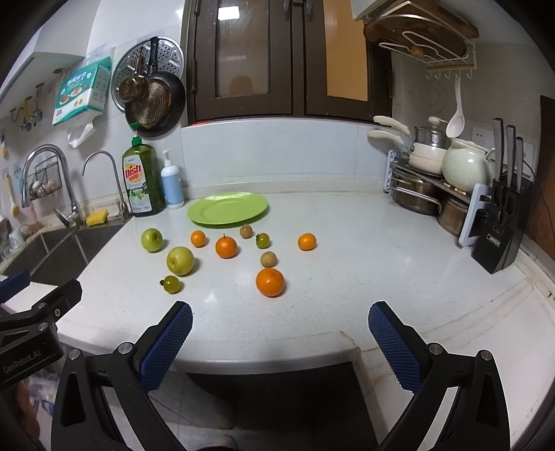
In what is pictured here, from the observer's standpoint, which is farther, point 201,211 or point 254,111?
point 254,111

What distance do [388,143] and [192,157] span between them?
693 mm

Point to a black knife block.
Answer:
(499, 236)

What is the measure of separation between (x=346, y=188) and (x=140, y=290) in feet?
2.253

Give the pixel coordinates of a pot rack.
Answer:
(471, 215)

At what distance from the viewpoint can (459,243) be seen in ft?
1.289

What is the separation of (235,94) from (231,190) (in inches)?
13.77

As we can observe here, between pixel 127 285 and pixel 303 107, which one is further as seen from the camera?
pixel 303 107

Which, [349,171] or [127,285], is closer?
[127,285]

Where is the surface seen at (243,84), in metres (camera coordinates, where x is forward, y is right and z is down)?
(0.593, -0.127, -0.535)

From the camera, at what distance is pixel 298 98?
0.624m

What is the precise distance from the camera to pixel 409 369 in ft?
0.200

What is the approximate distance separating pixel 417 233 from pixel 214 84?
77.7 centimetres

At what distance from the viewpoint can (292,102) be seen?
63.2cm

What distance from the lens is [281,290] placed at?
316 millimetres

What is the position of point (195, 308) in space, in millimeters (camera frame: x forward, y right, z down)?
(281, -123, 102)

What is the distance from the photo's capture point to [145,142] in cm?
57.2

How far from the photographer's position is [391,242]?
0.433m

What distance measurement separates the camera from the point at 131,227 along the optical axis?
51.5 centimetres
